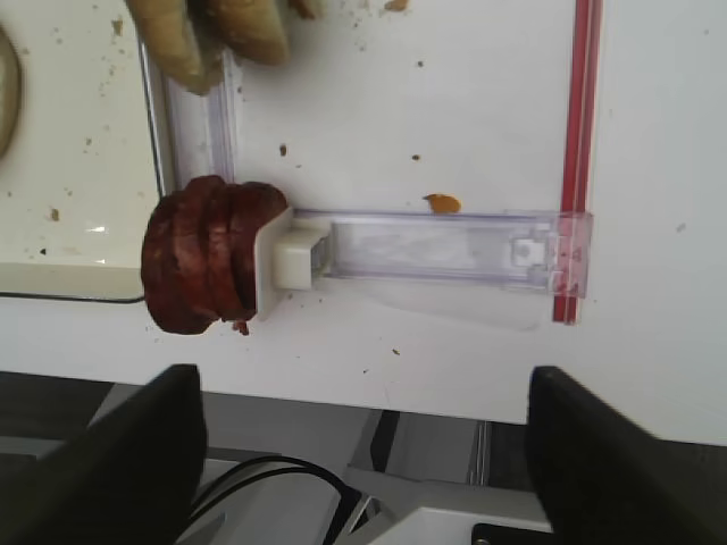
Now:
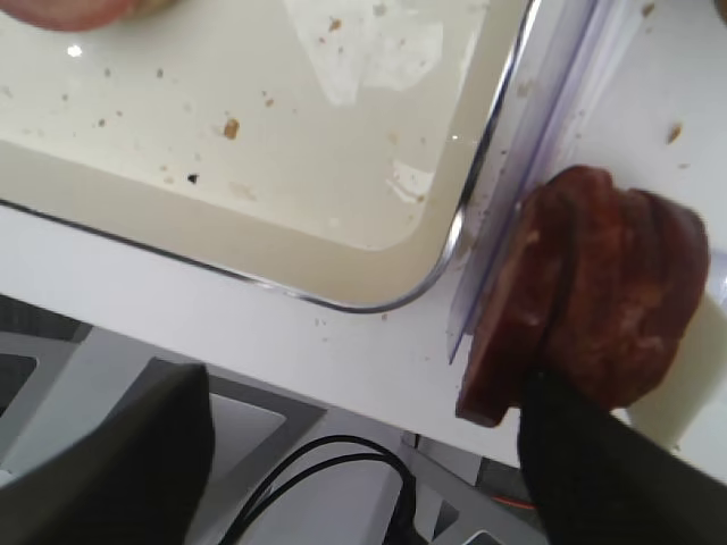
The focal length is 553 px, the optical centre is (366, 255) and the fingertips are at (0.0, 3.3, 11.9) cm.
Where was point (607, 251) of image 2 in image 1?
[190, 210]
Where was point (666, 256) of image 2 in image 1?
[232, 207]
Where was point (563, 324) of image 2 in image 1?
[174, 252]
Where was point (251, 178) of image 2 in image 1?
[74, 242]
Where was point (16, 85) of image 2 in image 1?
out of view
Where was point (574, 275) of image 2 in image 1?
[174, 227]
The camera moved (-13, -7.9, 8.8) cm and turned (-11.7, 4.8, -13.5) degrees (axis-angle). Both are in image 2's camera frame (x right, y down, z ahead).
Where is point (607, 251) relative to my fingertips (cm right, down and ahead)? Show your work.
In image 1: (190, 210)
Lens distortion: small
Without the rotation = (190, 210) rotated by (11.7, -4.8, 13.5) degrees = (159, 41)
Parallax in x = 159 - 607 = -448 px
Pixels from centre = 159 - 366 = -207 px
Depth = (focal length · move right - pixels from centre · move ahead) / parallax = (553 · (-13) - (-207) · 8.8) / (-448) = (-7189 - (-1821.6)) / (-448) = -5367.4 / (-448) = 12.0 cm
Right of the camera = (x - centre x) · depth / focal length = (607 - 366) · 12.0 / 553 = 5.2 cm
Down from the camera = (y - centre y) · depth / focal length = (251 - 255) · 12.0 / 553 = -0.1 cm
From the fingertips = (right, down, depth) - fingertips = (5.2, -0.1, 12.0) - (0.0, 3.3, 11.9) = (5.2, -3.4, 0.1) cm
If I closed now, would that point be between the fingertips? no
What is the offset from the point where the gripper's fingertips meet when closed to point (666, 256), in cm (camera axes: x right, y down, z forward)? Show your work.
In image 1: (232, 207)
Lens distortion: small
Without the rotation = (232, 207) rotated by (11.7, -4.8, 13.5) degrees = (205, 49)
Parallax in x = 205 - 666 = -461 px
Pixels from centre = 205 - 366 = -161 px
Depth = (focal length · move right - pixels from centre · move ahead) / parallax = (553 · (-13) - (-161) · 8.8) / (-461) = (-7189 - (-1416.8)) / (-461) = -5772.2 / (-461) = 12.5 cm
Right of the camera = (x - centre x) · depth / focal length = (666 - 366) · 12.5 / 553 = 6.8 cm
Down from the camera = (y - centre y) · depth / focal length = (256 - 255) · 12.5 / 553 = 0.0 cm
From the fingertips = (right, down, depth) - fingertips = (6.8, 0.0, 12.5) - (0.0, 3.3, 11.9) = (6.8, -3.3, 0.6) cm
If I closed now, would that point be between the fingertips? no
